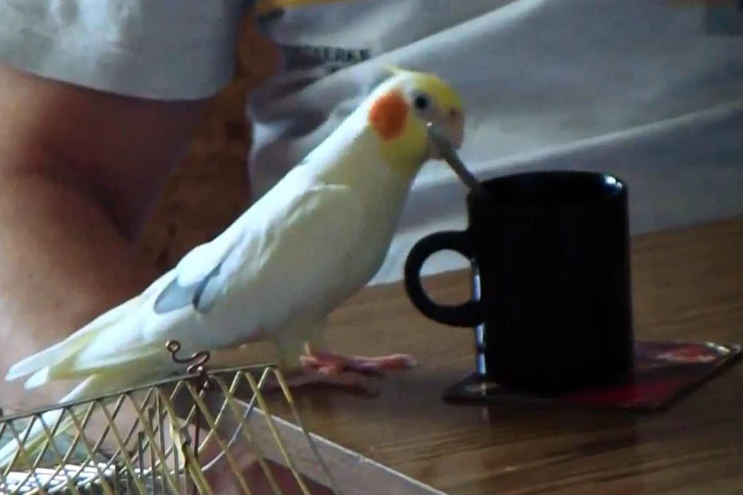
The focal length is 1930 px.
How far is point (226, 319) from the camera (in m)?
0.83
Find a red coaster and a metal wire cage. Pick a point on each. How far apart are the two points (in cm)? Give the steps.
Red coaster: pixel (633, 389), depth ≈ 82.8 cm
Metal wire cage: pixel (153, 442), depth ≈ 67.1 cm
Offset across the image ≈ 18.9 cm
Depth offset = 82.8 - 67.1 = 15.7 cm
Distance = √(offset across the image² + depth offset²) = √(18.9² + 15.7²) = 24.6 cm
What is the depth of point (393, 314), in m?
0.95
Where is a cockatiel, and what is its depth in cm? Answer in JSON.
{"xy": [274, 262], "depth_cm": 83.2}
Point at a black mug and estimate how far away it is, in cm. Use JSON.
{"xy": [542, 279], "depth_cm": 82.8}
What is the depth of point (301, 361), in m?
0.88
